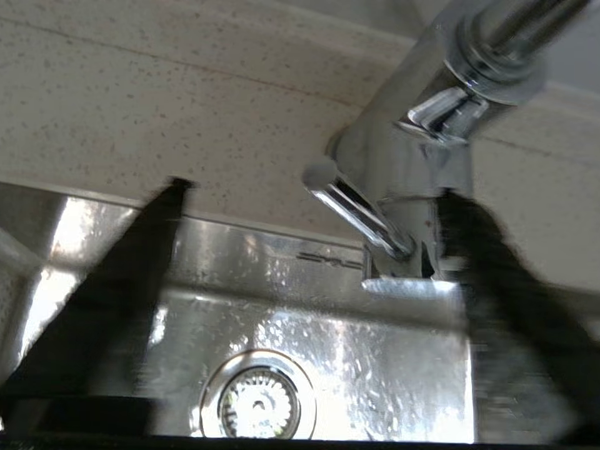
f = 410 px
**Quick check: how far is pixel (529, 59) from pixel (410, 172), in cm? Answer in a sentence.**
As the crow flies, pixel (529, 59) to pixel (410, 172) is 5.0 centimeters.

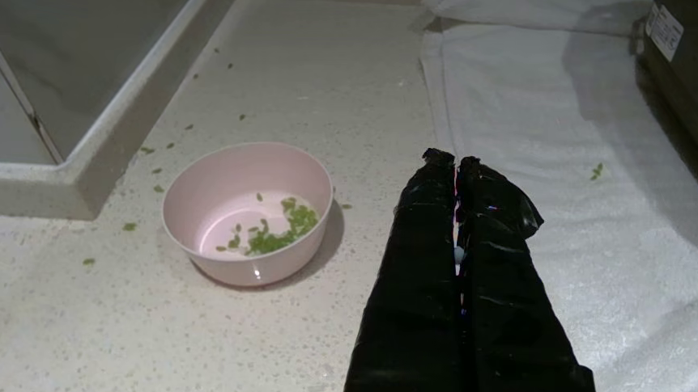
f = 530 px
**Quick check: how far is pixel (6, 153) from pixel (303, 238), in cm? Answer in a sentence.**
As the crow flies, pixel (6, 153) to pixel (303, 238) is 23.9 centimeters.

